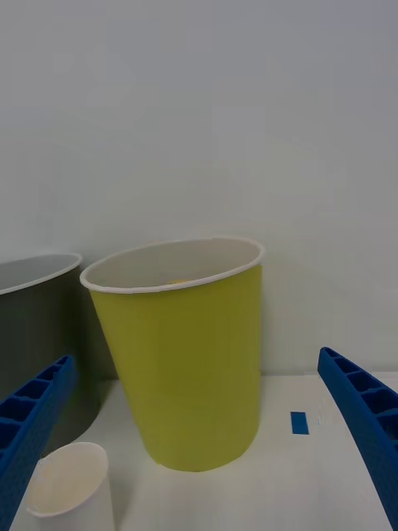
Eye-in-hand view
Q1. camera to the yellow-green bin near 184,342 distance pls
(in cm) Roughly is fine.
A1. 30 cm

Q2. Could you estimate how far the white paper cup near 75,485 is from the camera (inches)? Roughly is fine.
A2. 11 in

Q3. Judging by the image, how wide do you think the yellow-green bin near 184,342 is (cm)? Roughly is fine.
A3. 16 cm

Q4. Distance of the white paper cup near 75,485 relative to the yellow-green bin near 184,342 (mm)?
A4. 159 mm

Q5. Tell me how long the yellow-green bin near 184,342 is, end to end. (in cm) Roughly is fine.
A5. 29 cm

